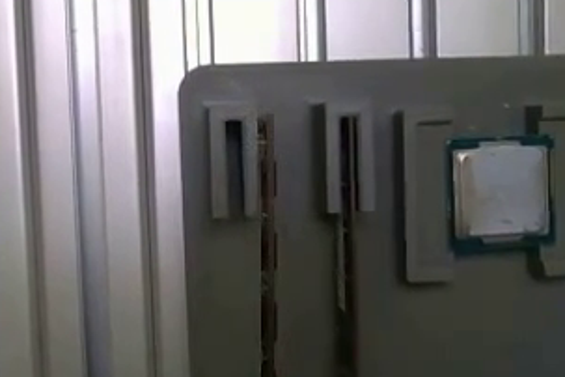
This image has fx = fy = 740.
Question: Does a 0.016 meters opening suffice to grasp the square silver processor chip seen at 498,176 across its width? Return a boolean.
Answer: false

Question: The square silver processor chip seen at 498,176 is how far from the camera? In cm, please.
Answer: Depth: 24.0 centimeters.

